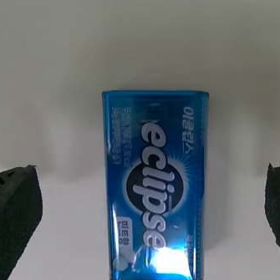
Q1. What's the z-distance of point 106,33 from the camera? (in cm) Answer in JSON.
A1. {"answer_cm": 13.7}

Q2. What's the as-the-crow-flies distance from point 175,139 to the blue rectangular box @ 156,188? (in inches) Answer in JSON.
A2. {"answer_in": 0.8}

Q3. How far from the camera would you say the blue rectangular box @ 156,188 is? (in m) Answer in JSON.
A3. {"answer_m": 0.118}

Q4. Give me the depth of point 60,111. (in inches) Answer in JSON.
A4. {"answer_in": 5.7}

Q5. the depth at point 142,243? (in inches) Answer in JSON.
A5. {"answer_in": 4.8}

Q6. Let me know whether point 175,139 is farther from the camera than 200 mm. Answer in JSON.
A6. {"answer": false}

